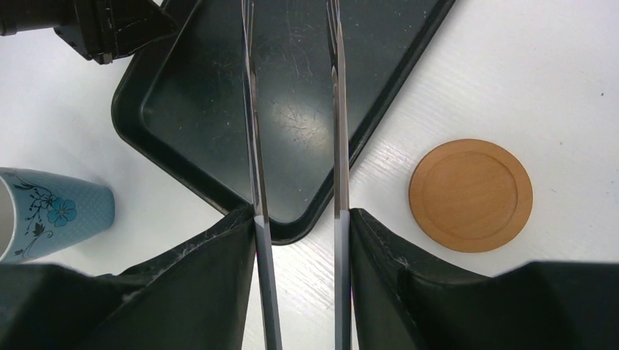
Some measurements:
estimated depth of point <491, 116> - 25 cm
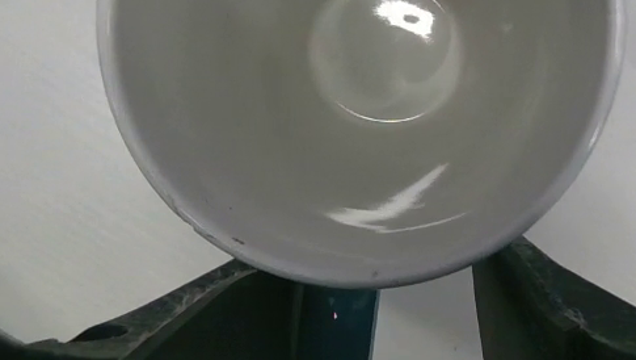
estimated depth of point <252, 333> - 9 cm
